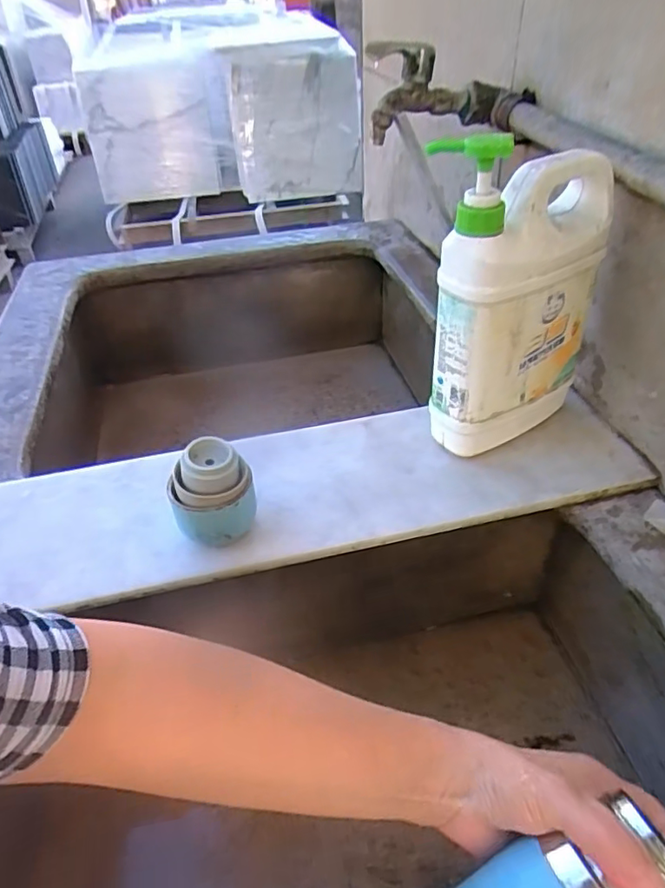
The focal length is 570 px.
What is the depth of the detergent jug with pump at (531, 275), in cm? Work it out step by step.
Edges: (486, 134), (490, 450)
Actual span ≈ 25.9 cm
Apparent span = √((490 − 486)² + (450 − 134)²) = 316 px
Distance from the camera = focal length × actual span ÷ apparent span = 570 × 25.9 ÷ 316 = 46.7 cm
